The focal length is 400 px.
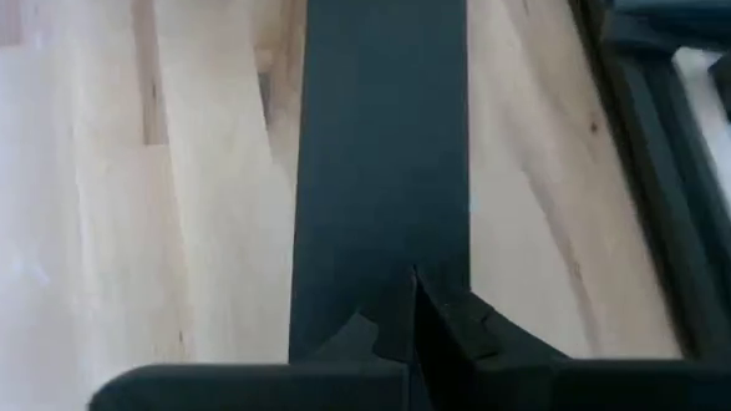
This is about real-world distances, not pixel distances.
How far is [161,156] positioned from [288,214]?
0.07 metres

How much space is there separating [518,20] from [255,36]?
12.3cm

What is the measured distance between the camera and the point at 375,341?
0.06 metres

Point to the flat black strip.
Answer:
(380, 160)

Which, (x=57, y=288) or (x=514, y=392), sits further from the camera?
(x=57, y=288)

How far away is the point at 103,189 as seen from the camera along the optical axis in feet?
0.62

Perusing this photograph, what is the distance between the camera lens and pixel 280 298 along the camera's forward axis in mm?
168

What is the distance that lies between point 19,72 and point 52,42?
22mm

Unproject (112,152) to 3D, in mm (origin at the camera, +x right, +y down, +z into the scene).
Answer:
(-118, -25, 191)

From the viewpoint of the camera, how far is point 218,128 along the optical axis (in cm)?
18.8

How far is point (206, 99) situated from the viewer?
0.631 ft

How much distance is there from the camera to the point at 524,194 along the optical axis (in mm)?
167

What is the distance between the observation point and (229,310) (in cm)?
17.0

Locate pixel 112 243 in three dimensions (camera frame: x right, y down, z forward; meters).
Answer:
(-0.112, 0.017, 0.182)

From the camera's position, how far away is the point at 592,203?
16.3 centimetres

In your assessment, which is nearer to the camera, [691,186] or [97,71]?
[691,186]

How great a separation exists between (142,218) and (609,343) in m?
0.20
